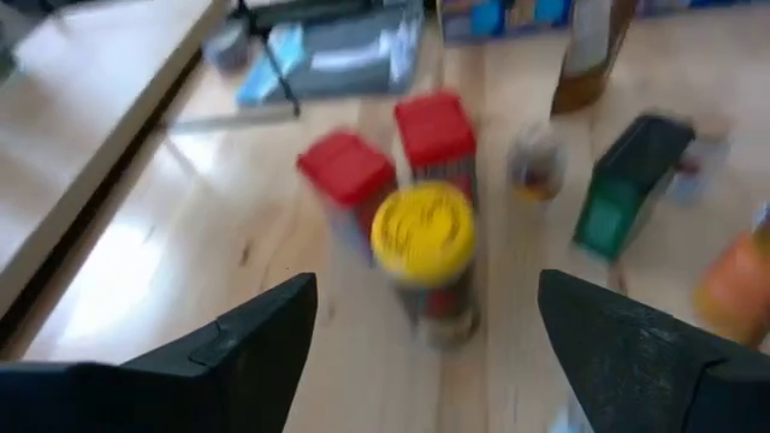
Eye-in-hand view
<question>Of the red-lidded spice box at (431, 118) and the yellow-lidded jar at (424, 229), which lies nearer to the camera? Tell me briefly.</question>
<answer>Looks like the yellow-lidded jar.</answer>
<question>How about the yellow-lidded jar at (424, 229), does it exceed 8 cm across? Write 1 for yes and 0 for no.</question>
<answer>0</answer>
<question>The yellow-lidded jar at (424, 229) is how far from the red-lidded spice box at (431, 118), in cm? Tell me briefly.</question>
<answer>Just about 11.2 cm.</answer>
